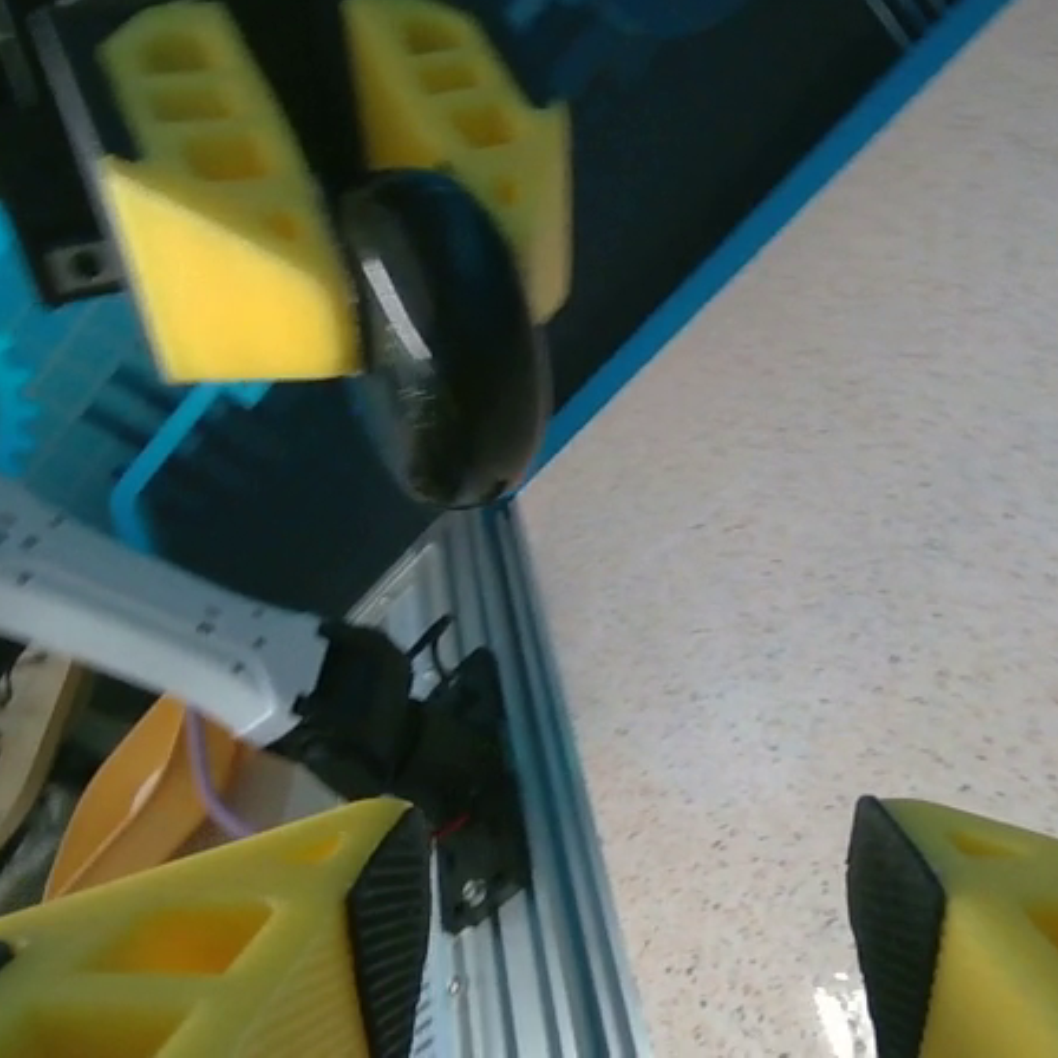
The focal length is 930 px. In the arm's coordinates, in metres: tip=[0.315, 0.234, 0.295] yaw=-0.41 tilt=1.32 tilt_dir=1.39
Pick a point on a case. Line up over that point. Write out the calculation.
Case: pixel (442, 338)
Going straight down, the gripper lands: right of the picture
Gap right in the picture ≈ -0.003 m
Gap up in the picture ≈ 0.053 m
Picture right, in the arm's axes = (cos(yaw), sin(yaw)) = (cos(-0.41), sin(-0.41)) = (0.917, -0.399)
Picture up, in the arm's axes = (-sin(yaw), cos(yaw)) = (0.399, 0.917)
Move = gap right * picture right + gap up * picture up = -0.003 * (0.917, -0.399) + 0.053 * (0.399, 0.917) = (0.018, 0.050) m
Goal = tip + move = (0.315, 0.234) + (0.018, 0.050) = (0.333, 0.284) m
Distance to move = sqrt(0.018^2 + 0.050^2) = 0.053 m
Already lined up (within 0.02 m)? 0.053 >= 0.02, so no
